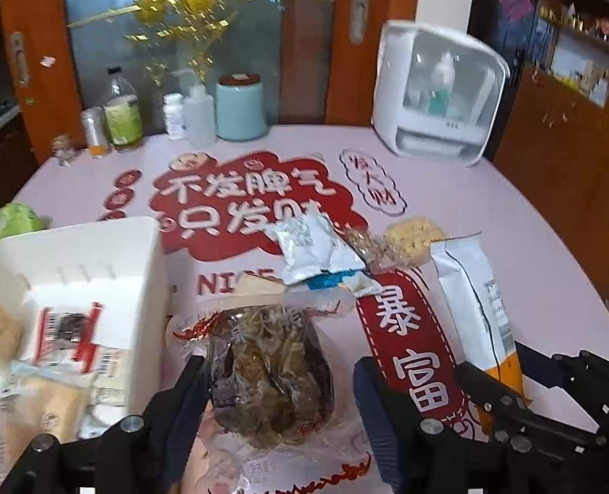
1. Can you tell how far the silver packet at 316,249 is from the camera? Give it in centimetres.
~35.6 cm.
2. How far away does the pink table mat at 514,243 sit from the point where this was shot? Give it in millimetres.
~483 mm.
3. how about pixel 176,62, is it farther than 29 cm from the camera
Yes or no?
Yes.
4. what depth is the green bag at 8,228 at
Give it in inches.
~13.2 in.
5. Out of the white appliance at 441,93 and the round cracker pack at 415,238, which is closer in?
The round cracker pack.
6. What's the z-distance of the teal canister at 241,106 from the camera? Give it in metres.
~0.587 m.
